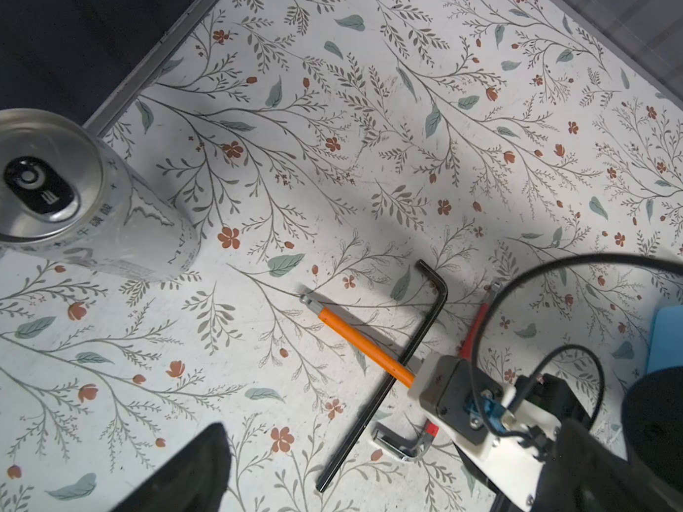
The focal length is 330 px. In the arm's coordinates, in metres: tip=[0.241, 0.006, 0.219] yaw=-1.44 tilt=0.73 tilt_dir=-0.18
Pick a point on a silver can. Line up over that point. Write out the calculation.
Silver can: at (45, 192)
Spot straight below the gripper: (324, 368)
Offset right in the picture: about -0.128 m
Offset up in the picture: about 0.081 m
Picture right, in the arm's axes = (cos(yaw), sin(yaw)) = (cos(-1.44), sin(-1.44)) = (0.130, -0.991)
Picture up, in the arm's axes = (-sin(yaw), cos(yaw)) = (0.991, 0.130)
Move = offset right * picture right + offset up * picture up = -0.128 * (0.130, -0.991) + 0.081 * (0.991, 0.130) = (0.064, 0.137) m
Goal = tip + move = (0.241, 0.006) + (0.064, 0.137) = (0.305, 0.143) m
Distance to move = sqrt(0.064^2 + 0.137^2) = 0.151 m
Lined up already (within 0.02 m)? 0.151 >= 0.02, so no
